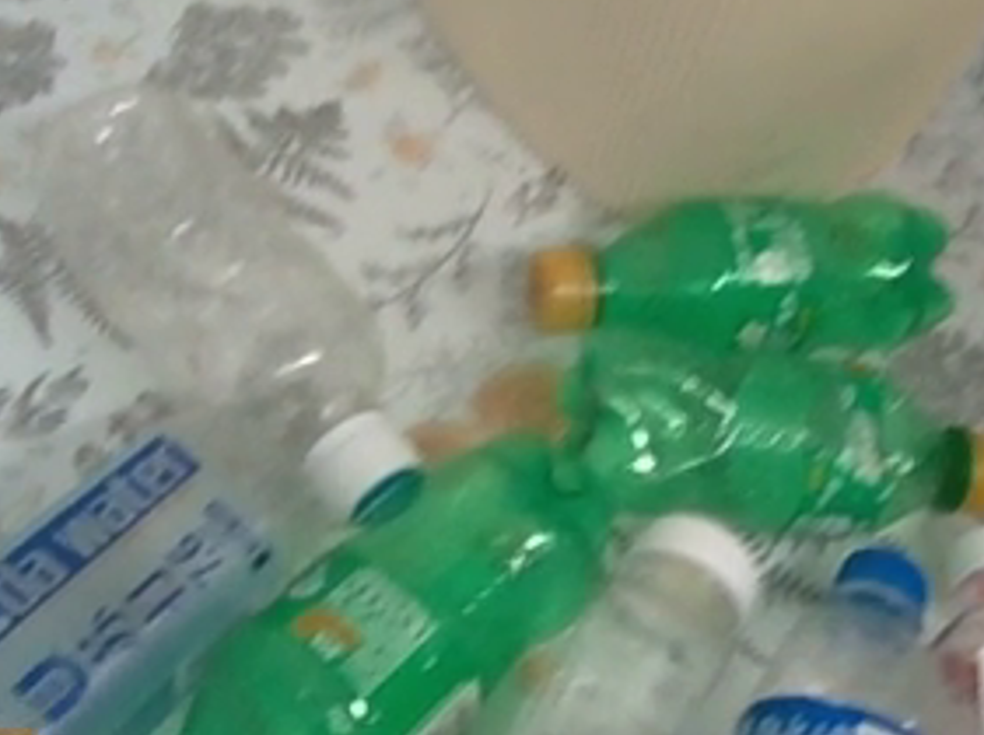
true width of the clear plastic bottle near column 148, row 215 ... 6.5 cm
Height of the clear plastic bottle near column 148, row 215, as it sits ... 4.4 cm
